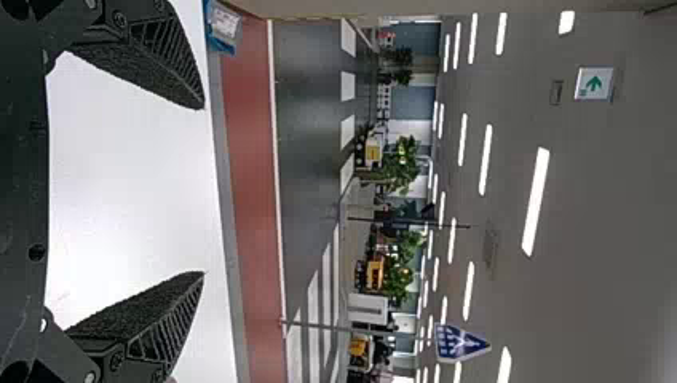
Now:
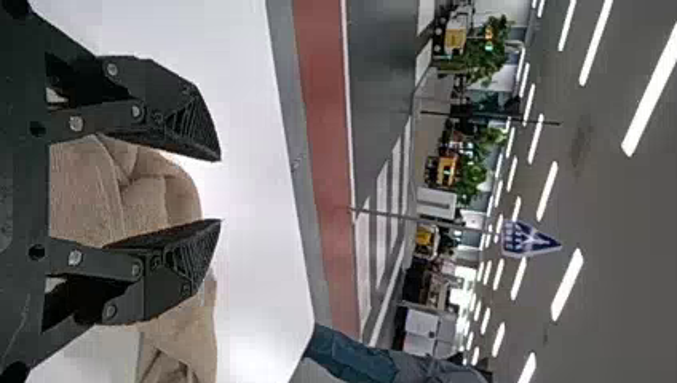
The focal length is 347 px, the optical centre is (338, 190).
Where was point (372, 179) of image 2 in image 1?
[303, 289]
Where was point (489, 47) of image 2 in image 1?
[403, 161]
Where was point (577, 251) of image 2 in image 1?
[505, 352]
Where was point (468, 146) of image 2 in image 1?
[393, 248]
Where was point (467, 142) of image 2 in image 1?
[391, 245]
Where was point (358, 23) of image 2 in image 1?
[288, 140]
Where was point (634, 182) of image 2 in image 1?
[538, 279]
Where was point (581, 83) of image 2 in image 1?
[481, 193]
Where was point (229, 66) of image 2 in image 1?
[176, 203]
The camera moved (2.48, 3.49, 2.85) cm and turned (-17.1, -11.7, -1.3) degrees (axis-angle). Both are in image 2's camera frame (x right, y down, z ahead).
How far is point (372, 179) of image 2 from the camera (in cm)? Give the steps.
Match in image 1: (303, 289)
Lens distortion: small
Corrected for the turn = (303, 289) rotated by (17.1, 11.7, 1.3) degrees = (374, 183)
Disparity in y = 183 − 179 = 4 px, too small to triangulate
Estimated depth ≈ 458.6 cm
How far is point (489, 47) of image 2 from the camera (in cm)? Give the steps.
Match in image 1: (403, 161)
Lens distortion: small
Corrected for the turn = (403, 161) rotated by (17.1, 11.7, 1.3) degrees = (491, 47)
Disparity in x = 491 − 489 = 2 px, too small to triangulate
Estimated depth ≈ 818.6 cm
